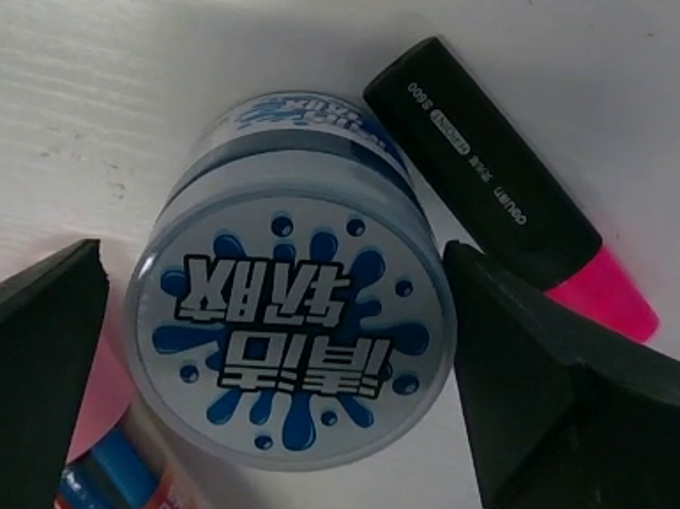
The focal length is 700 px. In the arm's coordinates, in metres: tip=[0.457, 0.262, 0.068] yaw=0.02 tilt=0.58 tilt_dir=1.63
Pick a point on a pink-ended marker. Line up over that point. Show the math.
Pink-ended marker: at (488, 175)
Where the gripper would land: (270, 258)
Error right in the picture ≈ 0.054 m
Error up in the picture ≈ 0.008 m
Picture right, in the arm's axes = (cos(yaw), sin(yaw)) = (cos(0.02), sin(0.02)) = (1.000, 0.020)
Picture up, in the arm's axes = (-sin(yaw), cos(yaw)) = (-0.020, 1.000)
Move = error right · picture right + error up · picture up = 0.054 · (1.000, 0.020) + 0.008 · (-0.020, 1.000) = (0.054, 0.009) m
Goal = tip + move = (0.457, 0.262) + (0.054, 0.009) = (0.511, 0.271) m
Length of the move = √(0.054² + 0.009²) = 0.055 m
Already lined up (within 0.02 m)? 0.055 ≥ 0.02, so no
